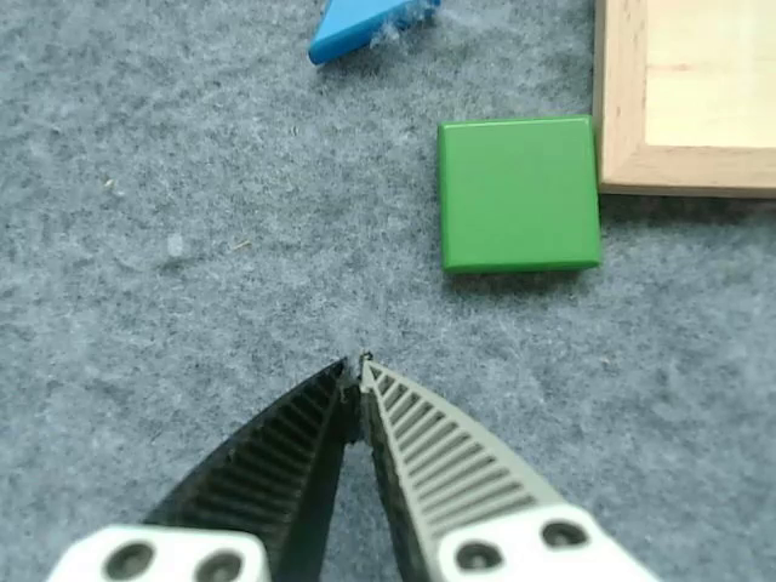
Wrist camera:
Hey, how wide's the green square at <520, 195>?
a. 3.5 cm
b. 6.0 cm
a.
